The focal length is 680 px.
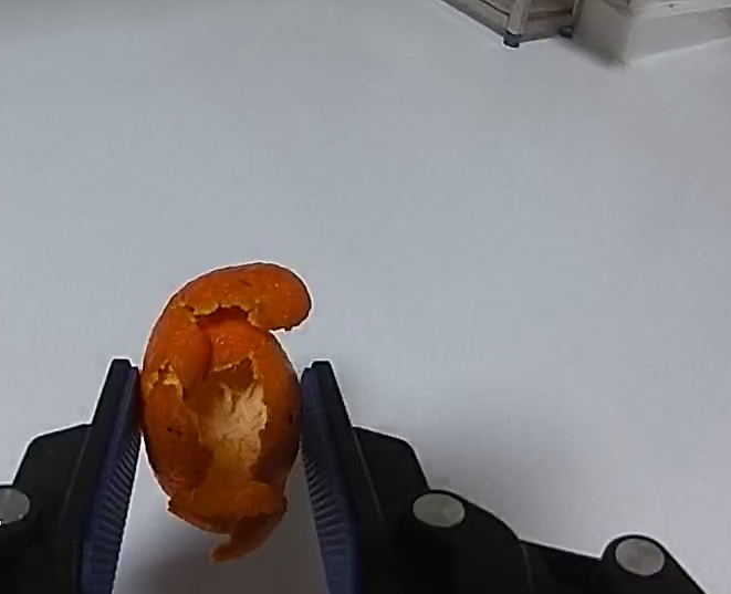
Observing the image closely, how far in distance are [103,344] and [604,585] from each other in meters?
0.20

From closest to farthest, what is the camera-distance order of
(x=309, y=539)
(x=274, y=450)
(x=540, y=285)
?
(x=274, y=450), (x=309, y=539), (x=540, y=285)

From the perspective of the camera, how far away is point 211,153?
12.55 inches

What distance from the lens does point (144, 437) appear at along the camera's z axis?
4.39 inches

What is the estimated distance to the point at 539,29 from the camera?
481 mm

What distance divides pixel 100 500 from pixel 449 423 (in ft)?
0.55

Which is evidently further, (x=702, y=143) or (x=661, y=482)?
(x=702, y=143)

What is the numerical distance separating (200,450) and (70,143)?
0.827 ft

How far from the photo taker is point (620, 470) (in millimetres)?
234

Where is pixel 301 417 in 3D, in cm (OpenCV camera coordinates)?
(-1.1, 2.1, 11.8)

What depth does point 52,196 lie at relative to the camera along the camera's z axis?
0.907ft

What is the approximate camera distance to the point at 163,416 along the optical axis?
0.11m

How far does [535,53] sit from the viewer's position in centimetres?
47.2

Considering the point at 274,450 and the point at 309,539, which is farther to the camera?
the point at 309,539

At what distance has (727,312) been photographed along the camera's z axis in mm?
307

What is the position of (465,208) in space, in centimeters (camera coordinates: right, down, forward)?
(4.9, -4.1, 32.4)

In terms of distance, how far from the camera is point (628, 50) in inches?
19.32

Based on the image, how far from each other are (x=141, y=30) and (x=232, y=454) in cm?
37.4

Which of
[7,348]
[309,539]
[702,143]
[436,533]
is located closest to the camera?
[436,533]

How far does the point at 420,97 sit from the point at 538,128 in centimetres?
7.4

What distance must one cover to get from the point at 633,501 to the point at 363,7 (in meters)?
0.40

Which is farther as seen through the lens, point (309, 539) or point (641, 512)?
point (641, 512)

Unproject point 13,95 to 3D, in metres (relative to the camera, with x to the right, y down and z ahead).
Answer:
(-0.193, -0.110, 0.327)
